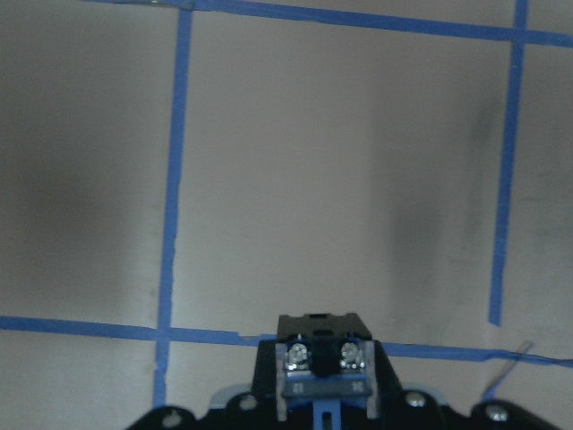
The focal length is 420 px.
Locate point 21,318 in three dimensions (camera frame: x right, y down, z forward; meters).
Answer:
(-0.192, 0.074, 0.300)

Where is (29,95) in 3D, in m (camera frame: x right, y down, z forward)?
(-0.182, -0.086, 0.293)

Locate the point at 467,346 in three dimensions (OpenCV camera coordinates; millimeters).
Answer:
(135, 97, 311)

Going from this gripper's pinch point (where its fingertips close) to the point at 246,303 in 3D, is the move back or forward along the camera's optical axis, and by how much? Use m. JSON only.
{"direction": "forward", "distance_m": 0.143}

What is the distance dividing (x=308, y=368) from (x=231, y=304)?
0.591 feet

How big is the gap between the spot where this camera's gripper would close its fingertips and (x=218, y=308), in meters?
0.156

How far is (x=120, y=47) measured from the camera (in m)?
0.293

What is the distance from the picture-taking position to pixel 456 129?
30.4cm

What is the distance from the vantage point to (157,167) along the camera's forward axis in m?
0.298

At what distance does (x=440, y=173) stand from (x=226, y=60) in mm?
175

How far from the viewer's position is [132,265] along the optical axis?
0.985 ft

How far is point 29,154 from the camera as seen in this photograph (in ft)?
0.967

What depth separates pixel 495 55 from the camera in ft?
0.992

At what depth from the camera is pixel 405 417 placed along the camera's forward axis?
0.106 m

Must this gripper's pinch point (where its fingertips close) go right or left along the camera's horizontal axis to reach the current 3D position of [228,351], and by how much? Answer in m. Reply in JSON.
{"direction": "left", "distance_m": 0.055}

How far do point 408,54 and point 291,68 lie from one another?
86 mm

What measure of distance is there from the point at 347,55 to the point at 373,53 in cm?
1.9

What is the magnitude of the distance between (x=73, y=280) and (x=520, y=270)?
1.078ft

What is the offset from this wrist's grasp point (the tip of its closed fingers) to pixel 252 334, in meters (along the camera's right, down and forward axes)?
(-0.038, 0.029, 0.144)

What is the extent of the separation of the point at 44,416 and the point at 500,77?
1.366ft

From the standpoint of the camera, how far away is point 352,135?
11.86 inches

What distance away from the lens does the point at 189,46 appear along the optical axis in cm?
29.5
